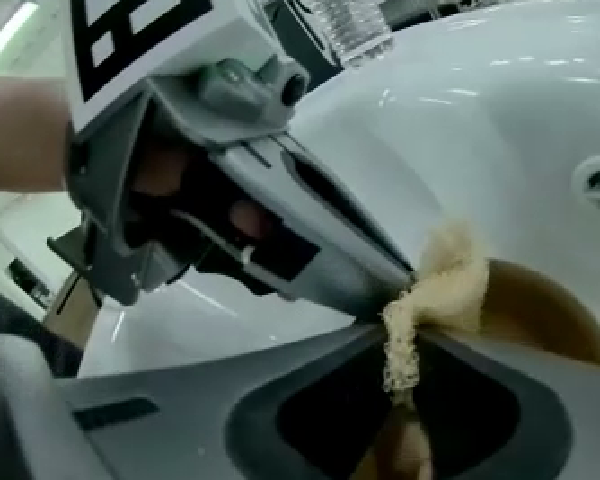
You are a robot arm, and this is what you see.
Prompt: Camera distance of the spot at pixel (475, 166), in metres? Answer in a sentence.
Response: It's about 0.12 meters away.

Prompt: Estimate depth: the spot at pixel (442, 4). Measure in metres. Answer in a sentence.
Response: It's 0.63 meters away.

Prompt: Give the depth of the spot at pixel (588, 128) relative to the camera. Measure in metres. Tell me briefly.
Response: 0.05 meters, roughly.

Prompt: The spot at pixel (363, 166) or the spot at pixel (514, 356), farther from camera? Tell me briefly.
Response: The spot at pixel (363, 166).

Prompt: Find the depth of the spot at pixel (185, 222). Measure in metres. Tell me briefly.
Response: 0.11 meters.

Prompt: What distance separates the spot at pixel (288, 175) from the spot at pixel (442, 4), in metres? Answer in a sentence.
Response: It's about 1.04 meters.

Prompt: If I'm looking through this camera, how far away is the spot at pixel (288, 175), in metres? Tell me briefly.
Response: 0.10 meters, roughly.

